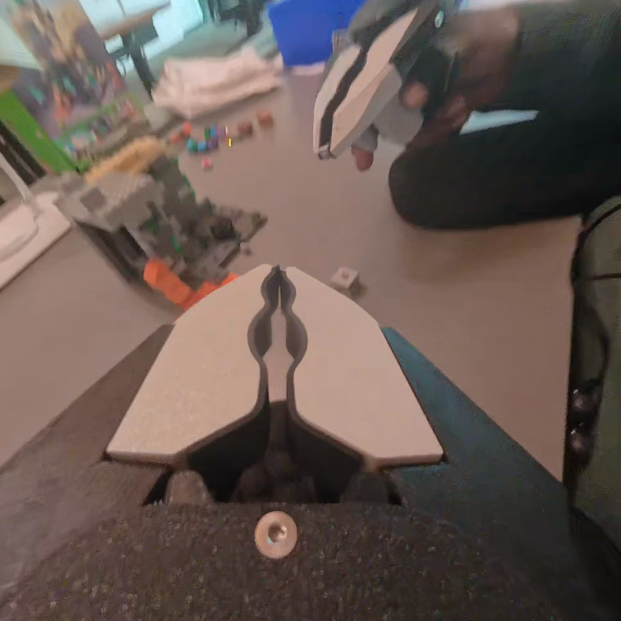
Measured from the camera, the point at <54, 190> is 53 cm away.
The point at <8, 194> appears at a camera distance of 241 cm.
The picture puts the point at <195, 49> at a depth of 426 cm.
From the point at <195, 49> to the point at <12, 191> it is 317 cm.
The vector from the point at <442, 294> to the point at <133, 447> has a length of 23 cm.
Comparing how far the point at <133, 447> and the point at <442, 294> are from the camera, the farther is the point at <442, 294>.
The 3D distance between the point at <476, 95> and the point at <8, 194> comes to 330 cm.
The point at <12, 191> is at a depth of 246 cm.
